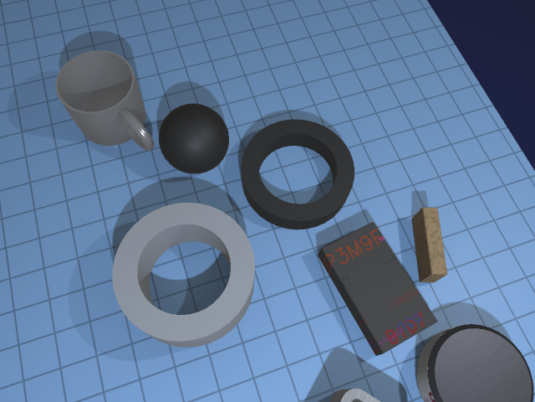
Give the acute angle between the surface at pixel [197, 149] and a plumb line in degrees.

41

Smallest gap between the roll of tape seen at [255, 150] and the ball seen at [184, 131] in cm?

1.6

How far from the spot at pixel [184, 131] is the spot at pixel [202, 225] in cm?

8.6

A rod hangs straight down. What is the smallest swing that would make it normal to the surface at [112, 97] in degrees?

0

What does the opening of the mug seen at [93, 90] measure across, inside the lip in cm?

6.8

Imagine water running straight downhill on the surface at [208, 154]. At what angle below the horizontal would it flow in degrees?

63

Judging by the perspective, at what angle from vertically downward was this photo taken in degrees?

23

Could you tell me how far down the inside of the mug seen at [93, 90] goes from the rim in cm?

5.5

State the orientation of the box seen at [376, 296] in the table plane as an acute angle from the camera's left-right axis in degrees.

62

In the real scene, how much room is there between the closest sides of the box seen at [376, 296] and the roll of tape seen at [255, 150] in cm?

2.5

